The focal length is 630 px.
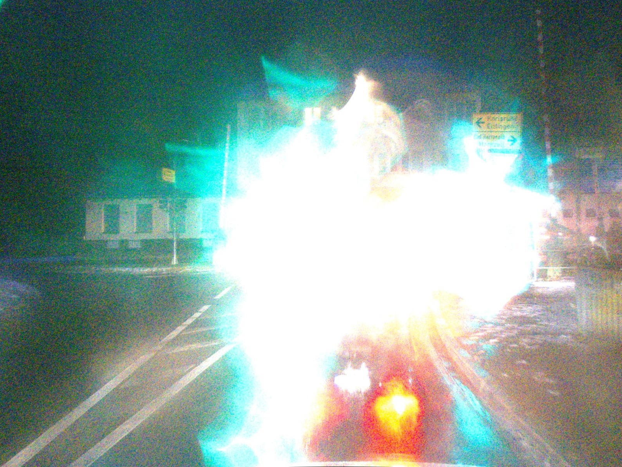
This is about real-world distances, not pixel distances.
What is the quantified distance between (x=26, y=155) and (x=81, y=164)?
474 centimetres

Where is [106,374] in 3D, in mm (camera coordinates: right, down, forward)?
(-2186, 1441, 6836)

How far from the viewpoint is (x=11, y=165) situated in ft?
186

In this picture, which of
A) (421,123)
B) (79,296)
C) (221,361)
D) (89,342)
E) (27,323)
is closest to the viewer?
(221,361)

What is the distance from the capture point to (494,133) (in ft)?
60.6

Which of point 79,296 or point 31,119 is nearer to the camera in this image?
point 79,296

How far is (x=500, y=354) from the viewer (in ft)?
23.3

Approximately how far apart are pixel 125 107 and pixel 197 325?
2104 inches

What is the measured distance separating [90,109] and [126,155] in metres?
5.10

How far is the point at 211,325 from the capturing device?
33.7 feet

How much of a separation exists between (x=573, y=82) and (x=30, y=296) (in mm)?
16169

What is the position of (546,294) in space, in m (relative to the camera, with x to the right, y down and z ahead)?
(4.99, 1.23, 13.11)

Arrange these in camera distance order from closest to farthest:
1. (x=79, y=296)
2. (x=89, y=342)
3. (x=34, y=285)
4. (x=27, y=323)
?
1. (x=89, y=342)
2. (x=27, y=323)
3. (x=79, y=296)
4. (x=34, y=285)

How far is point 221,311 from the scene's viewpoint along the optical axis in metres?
12.0

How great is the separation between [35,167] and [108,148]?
6.56 m

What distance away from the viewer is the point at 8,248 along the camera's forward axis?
50.2m

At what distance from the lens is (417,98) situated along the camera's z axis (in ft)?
134

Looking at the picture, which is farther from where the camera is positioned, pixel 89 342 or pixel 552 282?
pixel 552 282

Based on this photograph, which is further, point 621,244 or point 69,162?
point 69,162

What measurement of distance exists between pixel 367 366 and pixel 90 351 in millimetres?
3754

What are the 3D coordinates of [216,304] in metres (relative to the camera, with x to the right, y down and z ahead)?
(-1.95, 1.39, 13.09)

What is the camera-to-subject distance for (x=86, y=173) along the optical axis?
5850 cm

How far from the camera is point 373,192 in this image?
41081 millimetres
